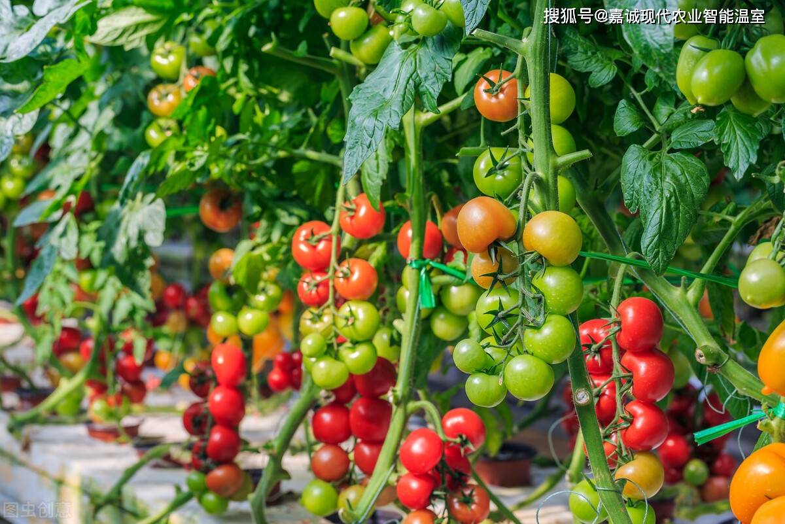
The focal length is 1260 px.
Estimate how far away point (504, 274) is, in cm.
73.6
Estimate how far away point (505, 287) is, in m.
0.74
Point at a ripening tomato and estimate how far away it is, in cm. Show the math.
Location: (484, 224)
Edges: (458, 235), (511, 212)
Apparent size = √((511 − 458)² + (235 − 212)²) = 58 px
Physical size ≈ 3.3 cm
Depth = focal length × physical size / apparent size = 1260 × 3.3 / 58 = 71.7 cm
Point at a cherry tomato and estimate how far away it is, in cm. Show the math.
Location: (497, 95)
Edges: (493, 69), (500, 121)
Apparent size = √((500 − 493)² + (121 − 69)²) = 52 px
Physical size ≈ 3.3 cm
Depth = focal length × physical size / apparent size = 1260 × 3.3 / 52 = 80.0 cm
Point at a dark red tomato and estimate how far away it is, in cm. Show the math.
Location: (593, 338)
Edges: (591, 320), (601, 373)
Apparent size = √((601 − 591)² + (373 − 320)²) = 54 px
Physical size ≈ 3.6 cm
Depth = focal length × physical size / apparent size = 1260 × 3.6 / 54 = 84.0 cm
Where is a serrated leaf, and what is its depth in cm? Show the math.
Location: (663, 199)
Edges: (660, 152), (664, 268)
Apparent size = √((664 − 660)² + (268 − 152)²) = 116 px
Physical size ≈ 6.8 cm
Depth = focal length × physical size / apparent size = 1260 × 6.8 / 116 = 73.9 cm
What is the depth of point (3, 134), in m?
1.09
